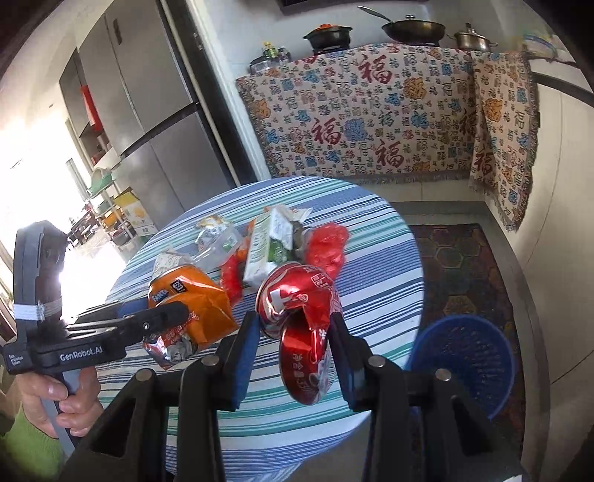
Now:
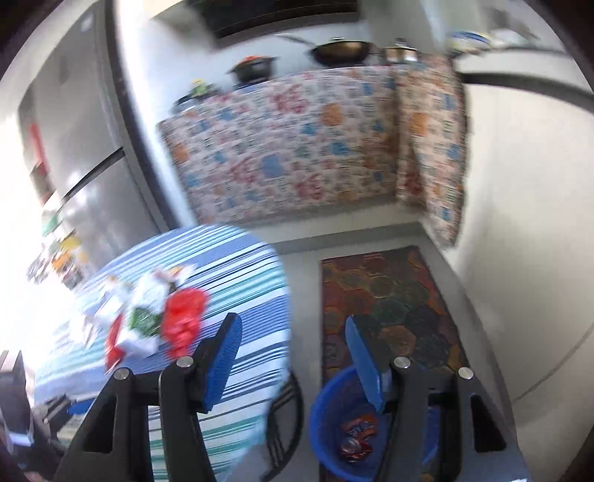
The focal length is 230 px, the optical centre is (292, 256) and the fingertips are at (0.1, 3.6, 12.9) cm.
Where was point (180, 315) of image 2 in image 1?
[327, 248]
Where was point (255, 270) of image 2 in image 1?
[378, 217]
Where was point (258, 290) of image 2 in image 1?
[387, 234]
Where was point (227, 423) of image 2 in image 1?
[393, 348]
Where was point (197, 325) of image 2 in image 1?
[341, 259]
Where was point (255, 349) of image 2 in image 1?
[400, 283]
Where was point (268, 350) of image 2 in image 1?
[413, 284]
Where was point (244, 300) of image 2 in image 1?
[376, 242]
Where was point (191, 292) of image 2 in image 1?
[336, 228]
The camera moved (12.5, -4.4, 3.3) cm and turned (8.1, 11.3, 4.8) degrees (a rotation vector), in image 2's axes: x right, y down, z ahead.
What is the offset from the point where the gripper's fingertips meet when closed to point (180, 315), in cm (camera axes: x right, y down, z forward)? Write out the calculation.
Match in image 1: (327, 248)
Lens distortion: too large to triangulate
Depth ≈ 24.9 cm
Right of the camera ≈ -13.6 cm
Down from the camera ≈ 7.1 cm
Offset = (right, down, depth) - fingertips = (-13.6, 7.1, 24.9) - (0.1, 3.6, 12.9) = (-13.7, 3.5, 12.0) cm
Would the fingertips close on that exact spot? no
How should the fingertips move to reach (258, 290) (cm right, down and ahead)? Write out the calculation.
Match in image 1: (387, 234)
Lens distortion: too large to triangulate
Depth ≈ 32.2 cm
Right of the camera = (x - centre x) * depth / focal length = (258 - 292) * 32.2 / 230 = -4.8 cm
Down from the camera = (y - centre y) * depth / focal length = (290 - 256) * 32.2 / 230 = 4.8 cm
Offset = (right, down, depth) - fingertips = (-4.8, 4.8, 32.2) - (0.1, 3.6, 12.9) = (-4.9, 1.2, 19.3) cm
Would the fingertips close on that exact spot? no
